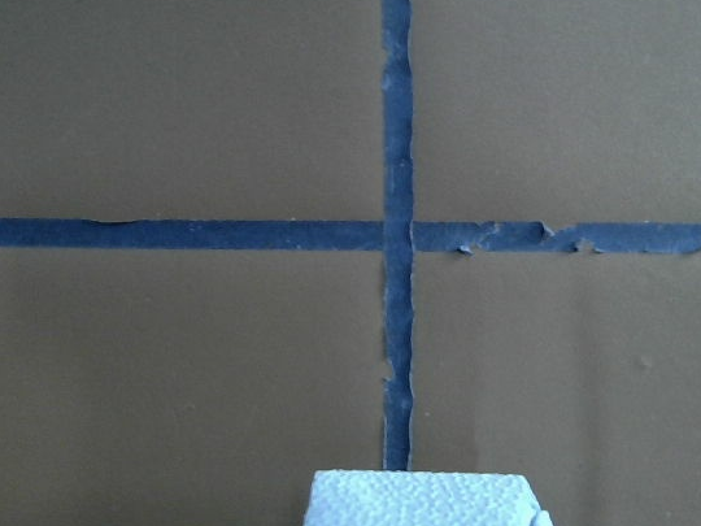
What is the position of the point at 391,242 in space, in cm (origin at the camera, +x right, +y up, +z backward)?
(1.4, 0.7, -19.8)

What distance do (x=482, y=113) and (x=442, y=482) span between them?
0.386 ft

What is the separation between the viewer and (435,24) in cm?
19.7

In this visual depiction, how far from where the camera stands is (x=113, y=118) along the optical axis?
0.671ft

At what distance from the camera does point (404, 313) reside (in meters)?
0.198

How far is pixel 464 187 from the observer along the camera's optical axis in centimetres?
19.7

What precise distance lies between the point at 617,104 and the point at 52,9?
0.192 metres

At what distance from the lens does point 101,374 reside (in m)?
0.205

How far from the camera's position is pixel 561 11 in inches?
7.65

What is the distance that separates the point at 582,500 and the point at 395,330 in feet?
0.273

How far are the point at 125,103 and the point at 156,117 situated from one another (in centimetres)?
1.2

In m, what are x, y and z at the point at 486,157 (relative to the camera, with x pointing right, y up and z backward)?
(0.045, 0.035, -0.196)

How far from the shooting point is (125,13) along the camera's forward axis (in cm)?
20.4

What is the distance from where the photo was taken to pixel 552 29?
19.5 centimetres

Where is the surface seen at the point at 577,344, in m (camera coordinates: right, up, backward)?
(0.075, -0.027, -0.195)

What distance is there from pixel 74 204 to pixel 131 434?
80mm

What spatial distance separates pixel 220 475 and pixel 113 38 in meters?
0.152

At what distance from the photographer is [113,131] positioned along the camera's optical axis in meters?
0.205
